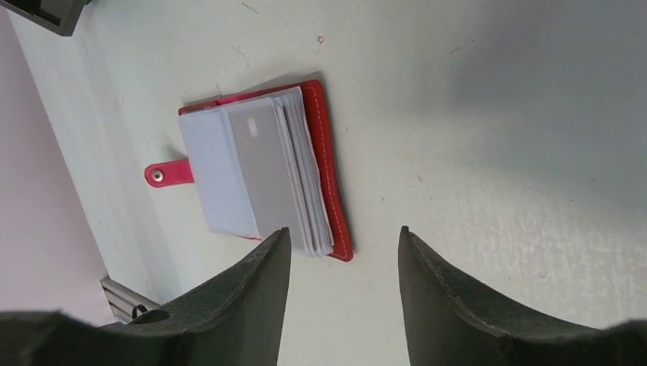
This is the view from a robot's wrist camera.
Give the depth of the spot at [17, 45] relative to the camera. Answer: The spot at [17, 45] lies at roughly 24.9 inches from the camera.
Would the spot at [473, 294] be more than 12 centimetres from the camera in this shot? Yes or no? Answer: no
